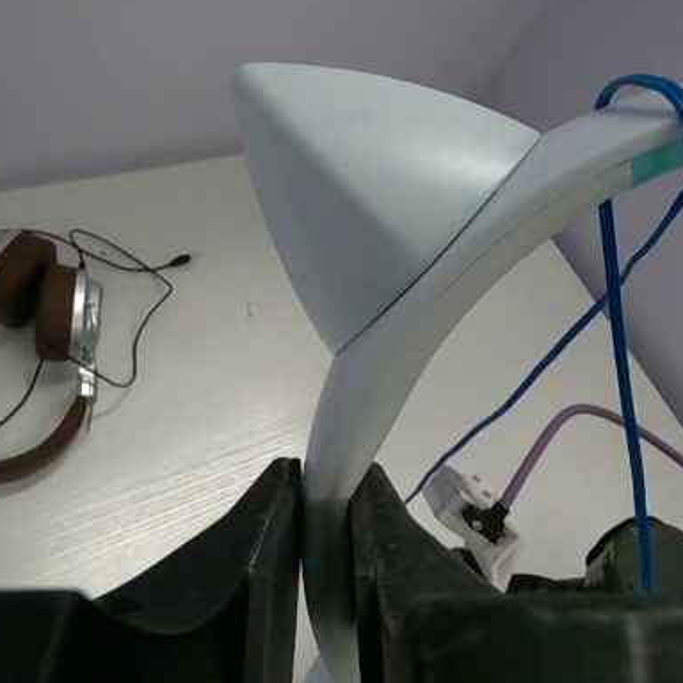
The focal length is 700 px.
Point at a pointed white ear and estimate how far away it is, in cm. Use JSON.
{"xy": [374, 169], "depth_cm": 10.4}
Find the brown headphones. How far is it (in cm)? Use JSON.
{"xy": [18, 281], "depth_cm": 53.2}
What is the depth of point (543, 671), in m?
0.032
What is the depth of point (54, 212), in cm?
64.4
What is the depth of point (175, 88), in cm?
64.6
